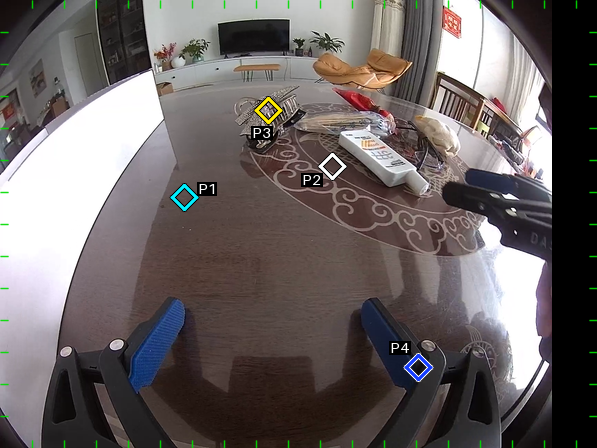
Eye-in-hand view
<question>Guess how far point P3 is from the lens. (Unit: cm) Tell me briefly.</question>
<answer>Estimated at 17.9 cm.</answer>
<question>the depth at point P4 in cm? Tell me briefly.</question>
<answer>Roughly 5.1 cm from the viewpoint.</answer>
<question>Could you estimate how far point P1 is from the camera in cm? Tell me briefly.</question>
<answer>Point P1 sits about 16.7 cm away.</answer>
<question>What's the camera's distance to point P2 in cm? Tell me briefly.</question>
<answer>18.4 cm from the camera.</answer>
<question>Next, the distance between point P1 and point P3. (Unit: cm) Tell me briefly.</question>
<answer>My estimate is 11.5 cm.</answer>
